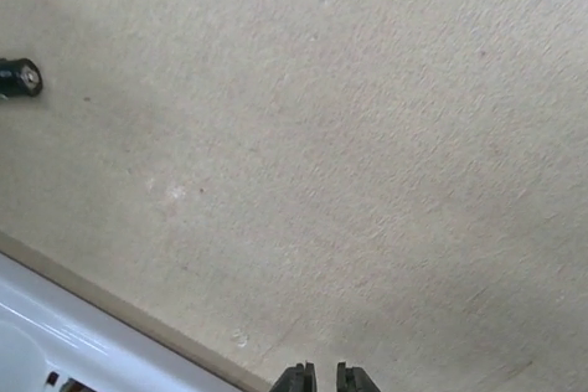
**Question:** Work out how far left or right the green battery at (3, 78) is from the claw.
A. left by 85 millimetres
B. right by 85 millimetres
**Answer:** A

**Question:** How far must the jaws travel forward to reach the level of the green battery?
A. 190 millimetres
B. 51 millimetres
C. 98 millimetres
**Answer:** B

